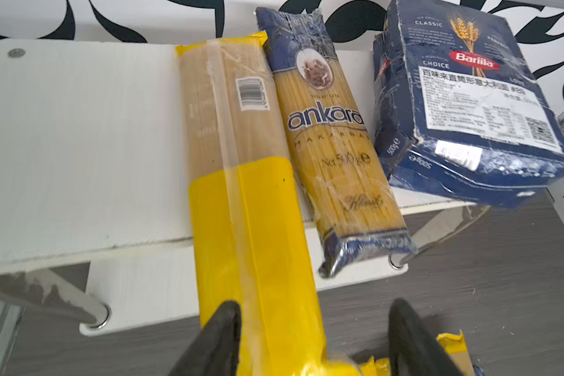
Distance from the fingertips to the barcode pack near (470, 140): 19 centimeters.
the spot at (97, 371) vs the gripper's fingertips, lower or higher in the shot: Lower.
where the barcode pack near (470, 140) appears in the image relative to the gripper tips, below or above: Above.
